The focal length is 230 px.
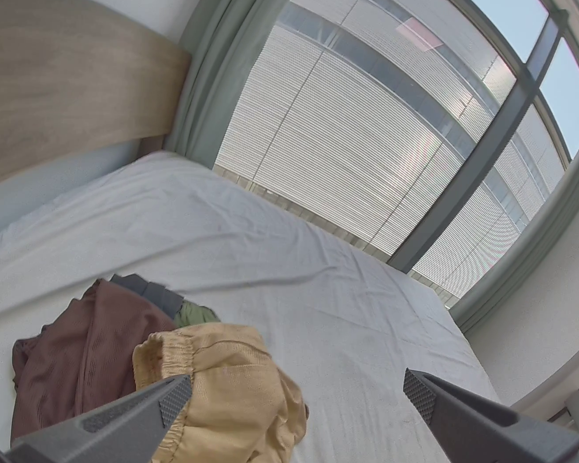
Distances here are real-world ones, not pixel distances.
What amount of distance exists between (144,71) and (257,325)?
0.896 metres

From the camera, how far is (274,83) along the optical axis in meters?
1.071

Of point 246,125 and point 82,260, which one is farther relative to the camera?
point 246,125

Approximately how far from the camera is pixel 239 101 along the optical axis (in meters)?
1.095

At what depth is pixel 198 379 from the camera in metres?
0.176

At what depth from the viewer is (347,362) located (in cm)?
49.9

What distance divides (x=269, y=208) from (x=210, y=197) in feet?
1.018

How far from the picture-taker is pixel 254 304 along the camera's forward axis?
20.58 inches

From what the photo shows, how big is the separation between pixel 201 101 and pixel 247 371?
112.3 centimetres

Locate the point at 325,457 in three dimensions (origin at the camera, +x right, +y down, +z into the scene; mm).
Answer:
(62, 387, 277)

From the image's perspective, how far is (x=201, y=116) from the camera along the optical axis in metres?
0.987

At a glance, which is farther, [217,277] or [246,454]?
[217,277]

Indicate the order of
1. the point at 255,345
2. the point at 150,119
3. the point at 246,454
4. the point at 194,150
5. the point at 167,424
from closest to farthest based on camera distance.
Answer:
the point at 167,424
the point at 246,454
the point at 255,345
the point at 150,119
the point at 194,150

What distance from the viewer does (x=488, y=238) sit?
136.1 centimetres

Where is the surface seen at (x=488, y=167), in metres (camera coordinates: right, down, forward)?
(1.222, -0.437, 1.130)

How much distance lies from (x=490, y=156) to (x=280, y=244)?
1.403 meters

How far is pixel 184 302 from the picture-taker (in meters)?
0.383

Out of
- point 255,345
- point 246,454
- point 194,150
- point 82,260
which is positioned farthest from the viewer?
point 194,150

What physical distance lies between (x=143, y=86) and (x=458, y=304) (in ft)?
7.757

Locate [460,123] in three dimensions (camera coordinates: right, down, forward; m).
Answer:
(1.039, -0.702, 1.153)

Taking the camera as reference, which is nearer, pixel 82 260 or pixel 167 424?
pixel 167 424

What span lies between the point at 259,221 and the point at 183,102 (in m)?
0.679

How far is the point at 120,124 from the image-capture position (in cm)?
63.8
